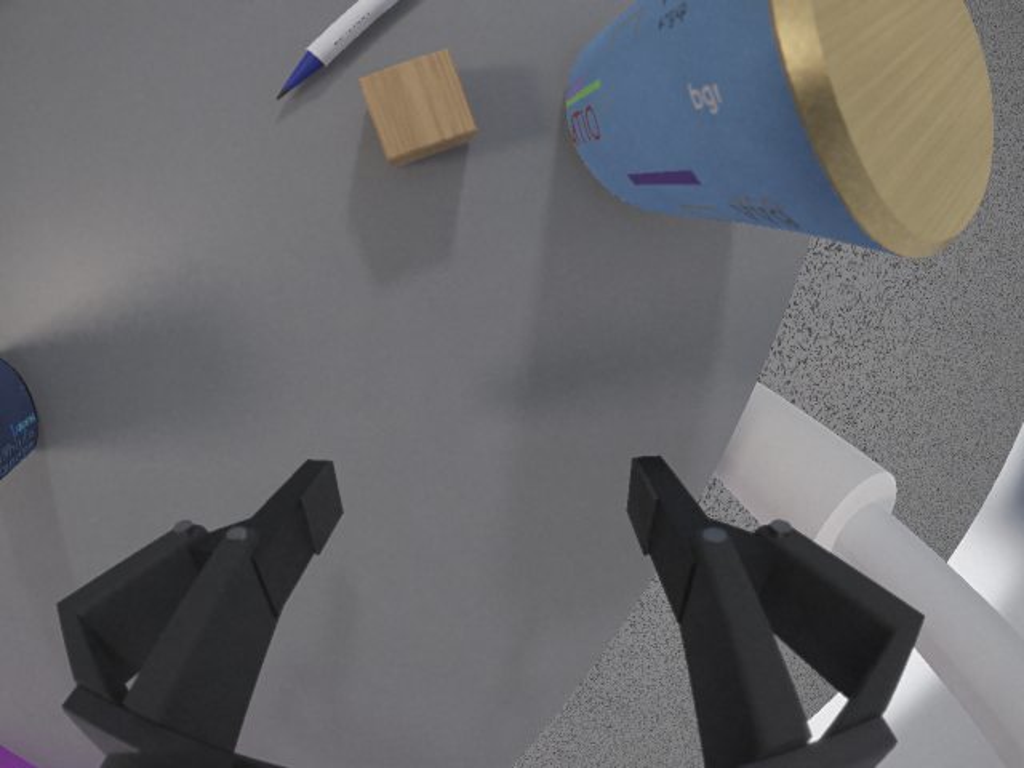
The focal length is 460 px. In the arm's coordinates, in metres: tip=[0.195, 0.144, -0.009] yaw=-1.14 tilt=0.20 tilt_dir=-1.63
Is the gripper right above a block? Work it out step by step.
Block: pixel (418, 108)
Going straight down, the gripper lands at: (462, 400)
Gap right in the image: about -0.009 m
Gap up in the image: about 0.100 m
Image right, in the arm's axes = (cos(yaw), sin(yaw)) = (cos(-1.14), sin(-1.14)) = (0.418, -0.909)
Image up, in the arm's axes = (-sin(yaw), cos(yaw)) = (0.909, 0.418)
Move = gap right * image right + gap up * image up = -0.009 * (0.418, -0.909) + 0.100 * (0.909, 0.418) = (0.087, 0.050) m
New position = tip + move = (0.195, 0.144) + (0.087, 0.050) = (0.282, 0.194) m
Distance to move = sqrt(0.087^2 + 0.050^2) = 0.100 m
Lined up (within 0.02 m)? 0.100 >= 0.02, so no
